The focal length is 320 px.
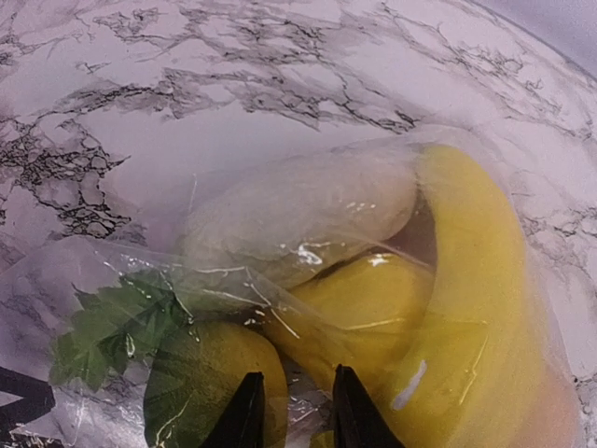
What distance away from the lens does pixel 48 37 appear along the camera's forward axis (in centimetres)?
20.5

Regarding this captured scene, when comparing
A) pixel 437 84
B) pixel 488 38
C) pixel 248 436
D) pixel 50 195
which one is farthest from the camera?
pixel 488 38

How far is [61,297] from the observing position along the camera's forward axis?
15.6cm

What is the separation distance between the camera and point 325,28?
0.704 ft

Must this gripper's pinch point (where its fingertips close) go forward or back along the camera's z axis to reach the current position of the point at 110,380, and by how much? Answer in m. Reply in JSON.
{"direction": "forward", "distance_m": 0.053}

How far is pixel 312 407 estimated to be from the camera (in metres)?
0.15

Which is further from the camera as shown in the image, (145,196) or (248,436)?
(145,196)

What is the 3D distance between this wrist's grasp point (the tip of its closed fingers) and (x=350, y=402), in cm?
2.5

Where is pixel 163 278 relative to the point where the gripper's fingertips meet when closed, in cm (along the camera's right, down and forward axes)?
(-7.0, -2.1, 6.5)

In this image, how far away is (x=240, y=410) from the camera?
6.9 centimetres

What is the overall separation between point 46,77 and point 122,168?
0.13 meters

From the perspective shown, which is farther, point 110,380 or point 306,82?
point 306,82

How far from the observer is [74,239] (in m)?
0.17

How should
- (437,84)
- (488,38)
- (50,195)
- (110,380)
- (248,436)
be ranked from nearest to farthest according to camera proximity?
(248,436), (110,380), (50,195), (437,84), (488,38)

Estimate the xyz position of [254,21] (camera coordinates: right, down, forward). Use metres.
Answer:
(-0.029, -0.152, 0.212)

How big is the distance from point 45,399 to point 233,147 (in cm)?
17.5

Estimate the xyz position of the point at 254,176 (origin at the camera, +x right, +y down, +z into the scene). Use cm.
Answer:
(-2.1, -2.5, 18.0)

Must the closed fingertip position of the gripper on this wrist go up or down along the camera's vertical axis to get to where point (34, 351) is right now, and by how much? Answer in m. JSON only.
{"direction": "down", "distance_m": 0.030}

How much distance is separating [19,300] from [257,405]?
7.19 inches

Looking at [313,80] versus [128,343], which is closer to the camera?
[128,343]

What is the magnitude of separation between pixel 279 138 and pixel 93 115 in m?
0.13

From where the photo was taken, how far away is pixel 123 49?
7.92 inches

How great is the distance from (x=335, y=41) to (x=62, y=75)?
218 mm

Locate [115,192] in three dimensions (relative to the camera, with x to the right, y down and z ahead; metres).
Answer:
(-0.106, -0.017, 0.174)

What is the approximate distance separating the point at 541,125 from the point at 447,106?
10.3 cm

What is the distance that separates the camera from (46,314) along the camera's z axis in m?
0.15

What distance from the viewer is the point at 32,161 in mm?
175
